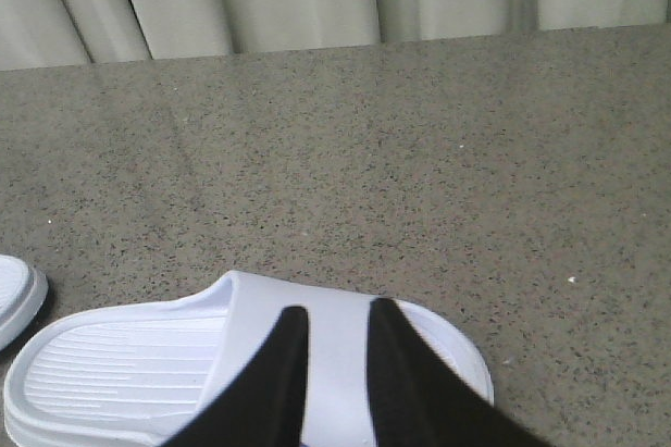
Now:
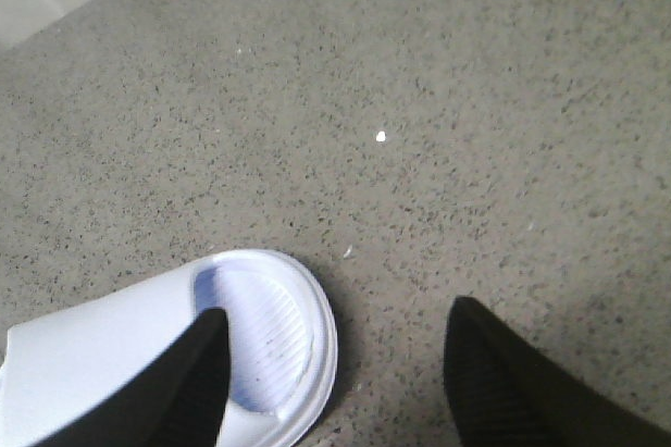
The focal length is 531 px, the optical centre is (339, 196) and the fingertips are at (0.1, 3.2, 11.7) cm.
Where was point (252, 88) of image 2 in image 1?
[464, 182]
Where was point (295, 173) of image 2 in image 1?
[480, 270]
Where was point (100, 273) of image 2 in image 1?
[283, 262]
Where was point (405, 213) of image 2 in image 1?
[574, 356]
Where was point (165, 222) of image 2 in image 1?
[351, 251]
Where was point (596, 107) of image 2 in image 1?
out of view
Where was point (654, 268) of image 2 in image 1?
out of view
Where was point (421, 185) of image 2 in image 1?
[597, 340]
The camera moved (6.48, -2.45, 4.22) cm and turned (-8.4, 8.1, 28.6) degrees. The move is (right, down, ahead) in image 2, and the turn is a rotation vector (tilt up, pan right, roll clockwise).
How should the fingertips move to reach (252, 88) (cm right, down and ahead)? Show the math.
Match in image 1: (464, 182)
Lens distortion: small
With the camera's turn undone = (464, 182) rotated by (8.4, -8.1, -28.6) degrees = (351, 67)
Disparity in x = 351 − 252 = 99 px
Pixels from centre = 351 − 339 = 12 px
Depth = (focal length × move right − pixels from centre × move ahead) ÷ disparity = (531 × 6.48 − 12 × 4.22) ÷ 99 = (3440.88 − 50.64) ÷ 99 = 3390.24 ÷ 99 = 34.2 cm
Right of the camera = (x − centre x) × depth ÷ focal length = (252 − 339) × 34.2 ÷ 531 = -5.6 cm
Down from the camera = (y − centre y) × depth ÷ focal length = (88 − 196) × 34.2 ÷ 531 = -7.0 cm
From the fingertips = (right, down, depth) − fingertips = (-5.6, -7.0, 34.2) − (0.1, 3.2, 11.7) = (-5.7, -10.2, 22.5) cm
Between the fingers? no
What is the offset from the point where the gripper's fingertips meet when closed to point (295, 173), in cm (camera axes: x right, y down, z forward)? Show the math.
Match in image 1: (480, 270)
Lens distortion: small
With the camera's turn undone = (480, 270) rotated by (8.4, -8.1, -28.6) degrees = (404, 138)
Disparity in x = 404 − 295 = 109 px
Pixels from centre = 404 − 339 = 65 px
Depth = (focal length × move right − pixels from centre × move ahead) ÷ disparity = (531 × 6.48 − 65 × 4.22) ÷ 109 = (3440.88 − 274.3) ÷ 109 = 3166.58 ÷ 109 = 29.1 cm
Right of the camera = (x − centre x) × depth ÷ focal length = (295 − 339) × 29.1 ÷ 531 = -2.4 cm
Down from the camera = (y − centre y) × depth ÷ focal length = (173 − 196) × 29.1 ÷ 531 = -1.3 cm
From the fingertips = (right, down, depth) − fingertips = (-2.4, -1.3, 29.1) − (0.1, 3.2, 11.7) = (-2.5, -4.5, 17.4) cm
Between the fingers? no
